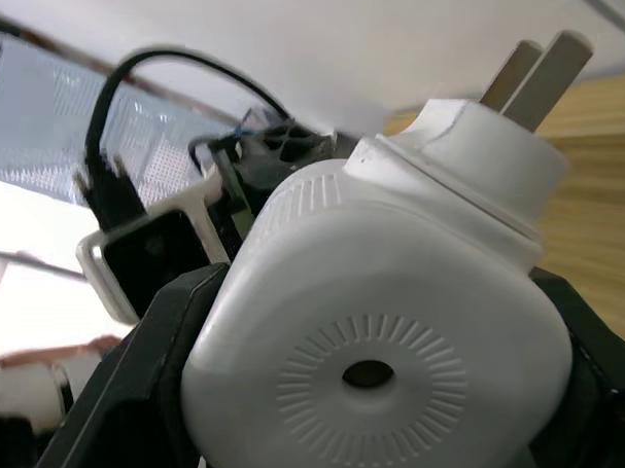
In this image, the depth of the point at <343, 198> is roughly 65 mm.
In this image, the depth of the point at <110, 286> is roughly 170 mm.
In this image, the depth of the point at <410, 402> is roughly 67 mm.
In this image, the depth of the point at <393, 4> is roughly 391 mm.
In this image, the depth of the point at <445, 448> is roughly 69 mm.
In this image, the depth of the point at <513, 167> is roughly 62 mm.
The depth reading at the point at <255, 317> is 61 mm.
